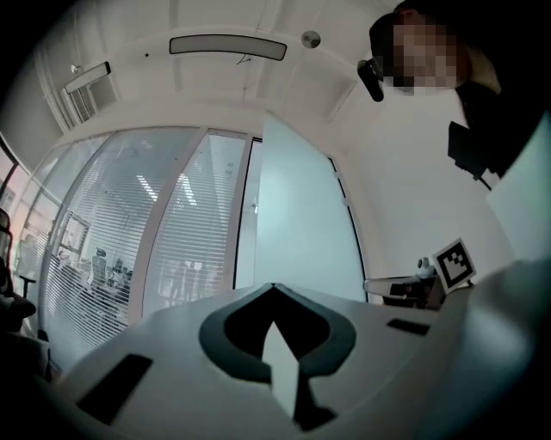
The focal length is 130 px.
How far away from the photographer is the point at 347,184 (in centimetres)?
115.0

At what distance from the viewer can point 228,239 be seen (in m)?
0.64

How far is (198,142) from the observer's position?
88.0 centimetres

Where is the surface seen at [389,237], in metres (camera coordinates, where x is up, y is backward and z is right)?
(-0.146, -0.852, 0.929)

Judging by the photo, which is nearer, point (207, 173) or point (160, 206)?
point (160, 206)

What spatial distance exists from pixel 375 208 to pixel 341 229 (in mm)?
494

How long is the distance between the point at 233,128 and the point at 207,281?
1.28 metres

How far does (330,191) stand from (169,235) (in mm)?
1175

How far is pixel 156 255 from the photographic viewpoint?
498 mm

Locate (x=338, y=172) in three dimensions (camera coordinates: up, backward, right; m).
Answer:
(0.485, -1.203, 0.646)

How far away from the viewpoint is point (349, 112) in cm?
143.0

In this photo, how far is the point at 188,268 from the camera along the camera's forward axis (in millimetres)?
531

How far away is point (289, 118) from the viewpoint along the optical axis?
150.0 centimetres

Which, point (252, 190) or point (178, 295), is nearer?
point (178, 295)

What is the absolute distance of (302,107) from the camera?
6.111ft

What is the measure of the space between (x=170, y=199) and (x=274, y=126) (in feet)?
2.66

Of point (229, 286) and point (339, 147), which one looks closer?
point (229, 286)

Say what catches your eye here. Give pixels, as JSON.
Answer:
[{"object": "door", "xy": [297, 233]}]
